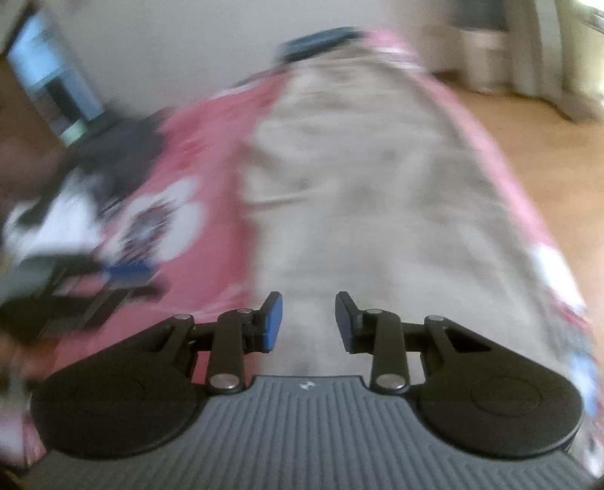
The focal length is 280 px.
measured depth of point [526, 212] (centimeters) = 18.5
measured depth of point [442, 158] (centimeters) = 22.5
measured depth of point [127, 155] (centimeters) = 48.9
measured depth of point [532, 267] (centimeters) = 14.3
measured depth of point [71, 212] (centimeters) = 40.8
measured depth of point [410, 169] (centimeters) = 23.3
